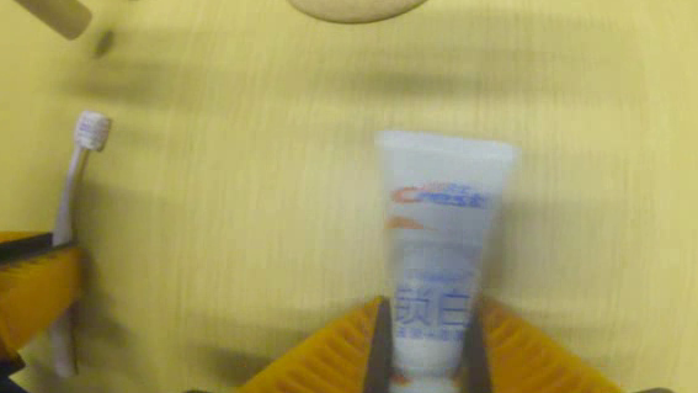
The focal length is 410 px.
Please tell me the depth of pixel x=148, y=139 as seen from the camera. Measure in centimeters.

17 cm

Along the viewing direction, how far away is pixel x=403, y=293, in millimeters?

130 mm

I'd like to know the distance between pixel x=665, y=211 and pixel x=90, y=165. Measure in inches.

10 in

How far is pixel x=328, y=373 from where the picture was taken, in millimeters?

103 mm

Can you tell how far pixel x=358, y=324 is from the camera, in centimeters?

13 cm

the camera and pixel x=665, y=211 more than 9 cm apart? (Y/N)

Y

